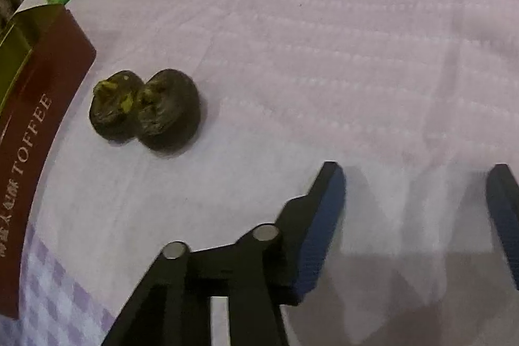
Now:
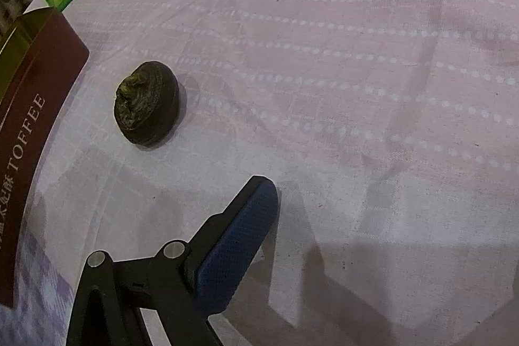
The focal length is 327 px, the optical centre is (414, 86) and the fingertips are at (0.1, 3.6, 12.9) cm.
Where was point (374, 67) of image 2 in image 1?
[405, 71]
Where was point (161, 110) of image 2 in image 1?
[187, 113]
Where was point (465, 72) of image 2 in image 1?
[487, 76]
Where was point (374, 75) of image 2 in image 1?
[406, 79]
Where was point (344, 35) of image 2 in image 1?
[372, 40]
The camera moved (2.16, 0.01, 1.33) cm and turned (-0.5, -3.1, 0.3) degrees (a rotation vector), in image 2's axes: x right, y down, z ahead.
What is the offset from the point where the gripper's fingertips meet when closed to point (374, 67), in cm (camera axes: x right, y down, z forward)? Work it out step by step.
Same point in image 1: (405, 71)
Lens distortion: small
With the camera's turn undone = (405, 71) rotated by (0.5, 3.1, -0.3) degrees = (423, 68)
Parallax in x = 423 − 374 = 49 px
Pixels from centre = 423 − 414 = 9 px
Depth = (focal length × move right − pixels from centre × move ahead) ÷ parallax = (327 × 2.16 − 9 × 1.33) ÷ 49 = (706.32 − 11.97) ÷ 49 = 694.35 ÷ 49 = 14.2 cm
Right of the camera = (x − centre x) × depth ÷ focal length = (374 − 414) × 14.2 ÷ 327 = -1.7 cm
Down from the camera = (y − centre y) × depth ÷ focal length = (67 − 86) × 14.2 ÷ 327 = -0.8 cm
Offset = (right, down, depth) − fingertips = (-1.7, -0.8, 14.2) − (0.1, 3.6, 12.9) = (-1.8, -4.4, 1.3) cm
Between the fingers? no
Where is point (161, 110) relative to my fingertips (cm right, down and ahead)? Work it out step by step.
Same point in image 1: (187, 113)
Lens distortion: too large to triangulate
Estimated depth ≈ 11.7 cm
Right of the camera ≈ -11.7 cm
Down from the camera ≈ 1.1 cm
Offset = (right, down, depth) − fingertips = (-11.7, 1.1, 11.7) − (0.1, 3.6, 12.9) = (-11.8, -2.5, -1.2) cm
Between the fingers? no
